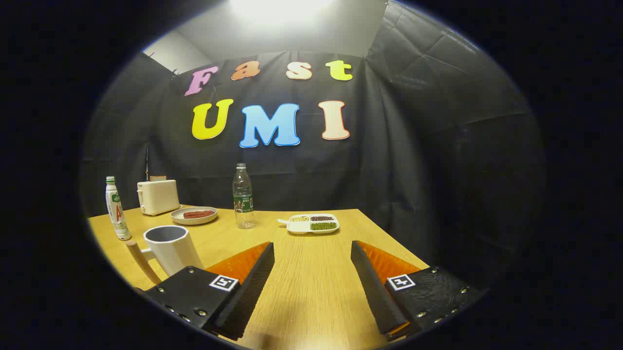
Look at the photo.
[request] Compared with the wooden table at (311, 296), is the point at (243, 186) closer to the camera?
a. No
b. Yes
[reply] a. No
